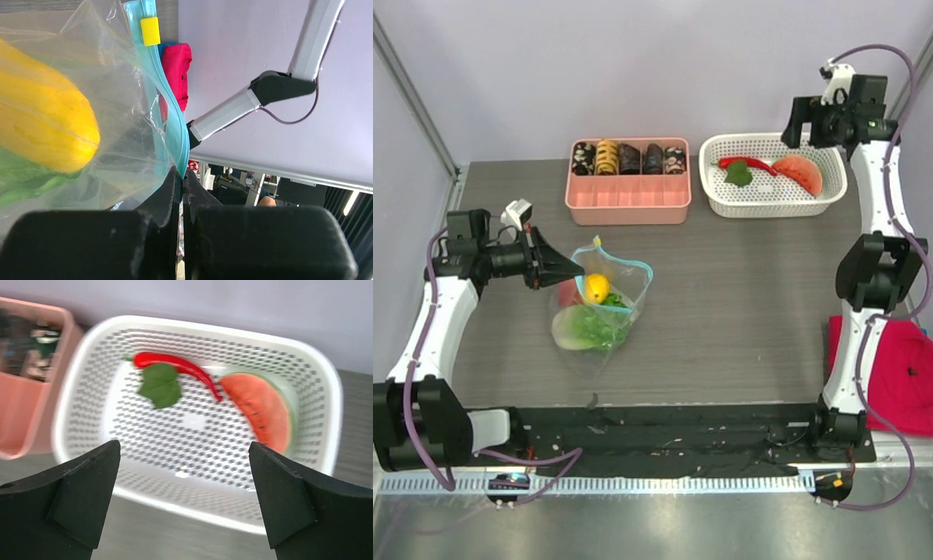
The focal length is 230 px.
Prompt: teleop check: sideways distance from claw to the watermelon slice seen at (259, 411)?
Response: right: 4.2 inches

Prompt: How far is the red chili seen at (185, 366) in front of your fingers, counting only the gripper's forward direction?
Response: 8.5 inches

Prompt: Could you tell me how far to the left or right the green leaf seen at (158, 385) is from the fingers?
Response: left: 1.7 inches

